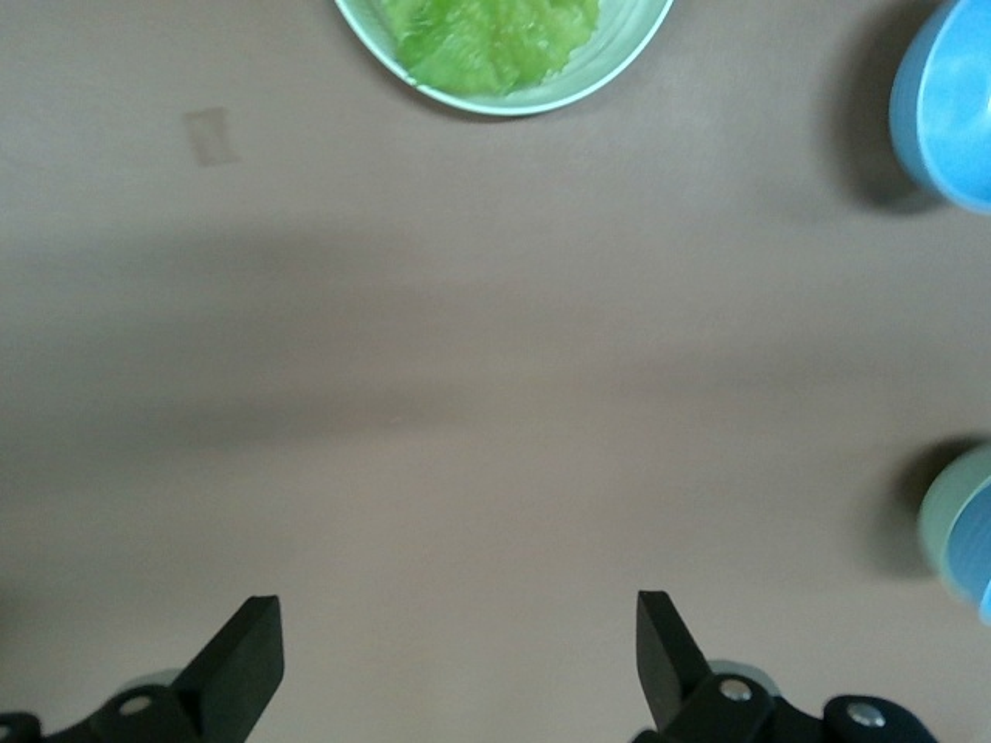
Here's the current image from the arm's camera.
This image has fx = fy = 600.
<question>The green bowl at column 607, row 62 sideways from the fingers: how far? No need to be exact.</question>
<answer>7 cm to the right to line up with the green bowl at column 607, row 62.</answer>
<question>Using the camera on my hand, how far up or down is the green bowl at column 607, row 62 from where I point? No need to be exact.</question>
<answer>The green bowl at column 607, row 62 is 22 cm up.</answer>
<question>Does the TCP fall short of the green bowl at column 607, row 62 after 8 cm along its heading? Return a boolean.</question>
<answer>True</answer>
